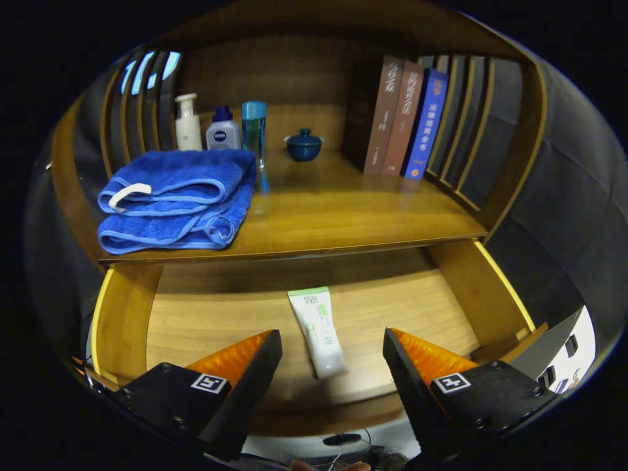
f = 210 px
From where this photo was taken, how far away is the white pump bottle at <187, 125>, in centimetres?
The white pump bottle at <187, 125> sits about 26.5 centimetres away.
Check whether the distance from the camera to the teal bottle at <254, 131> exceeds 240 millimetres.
yep
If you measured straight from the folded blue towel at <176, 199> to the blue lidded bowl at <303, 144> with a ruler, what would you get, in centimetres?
Somewhere around 24.7 centimetres.
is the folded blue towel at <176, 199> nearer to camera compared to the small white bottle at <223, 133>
yep
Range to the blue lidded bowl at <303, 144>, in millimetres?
Roughly 347 millimetres from the viewpoint.
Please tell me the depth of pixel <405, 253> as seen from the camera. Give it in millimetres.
The camera is 352 millimetres from pixel <405, 253>.
